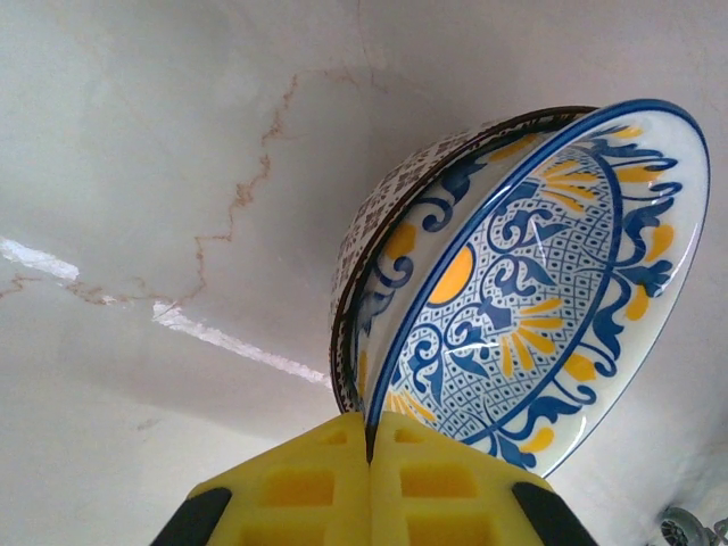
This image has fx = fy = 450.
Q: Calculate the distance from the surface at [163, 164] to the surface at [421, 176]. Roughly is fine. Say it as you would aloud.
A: eight centimetres
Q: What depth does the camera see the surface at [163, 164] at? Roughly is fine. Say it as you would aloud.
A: thirteen centimetres
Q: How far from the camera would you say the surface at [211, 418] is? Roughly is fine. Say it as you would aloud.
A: eighteen centimetres
